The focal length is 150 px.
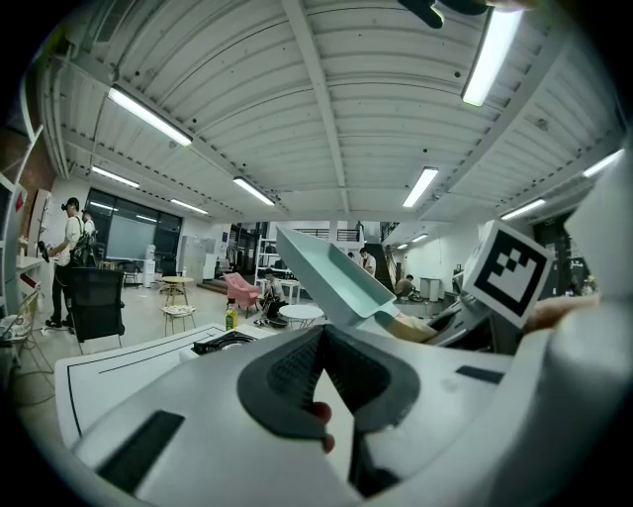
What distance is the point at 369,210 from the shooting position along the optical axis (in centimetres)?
407.9

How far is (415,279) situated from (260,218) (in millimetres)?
6150

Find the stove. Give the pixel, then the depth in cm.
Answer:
(223, 345), 42.5 cm

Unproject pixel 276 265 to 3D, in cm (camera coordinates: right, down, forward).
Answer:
(-120.1, 38.5, 411.6)

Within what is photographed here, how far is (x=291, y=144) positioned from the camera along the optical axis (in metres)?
1.911

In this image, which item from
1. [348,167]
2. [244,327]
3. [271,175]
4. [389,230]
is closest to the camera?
[244,327]

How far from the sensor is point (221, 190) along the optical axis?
327.4 cm

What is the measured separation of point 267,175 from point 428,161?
293.5 cm

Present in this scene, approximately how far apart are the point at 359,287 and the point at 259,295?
3.460 m

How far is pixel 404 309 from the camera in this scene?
3928mm

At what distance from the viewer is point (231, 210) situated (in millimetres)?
4502

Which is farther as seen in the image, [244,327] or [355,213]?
[355,213]

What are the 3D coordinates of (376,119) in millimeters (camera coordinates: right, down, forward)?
(679, -1577, 1356)

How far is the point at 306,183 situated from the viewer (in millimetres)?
3002

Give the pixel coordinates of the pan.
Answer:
[331, 277]

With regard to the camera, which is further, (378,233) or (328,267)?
(378,233)

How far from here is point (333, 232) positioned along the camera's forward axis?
4.354 meters

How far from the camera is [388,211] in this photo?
3998 millimetres

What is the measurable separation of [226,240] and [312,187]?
3969mm
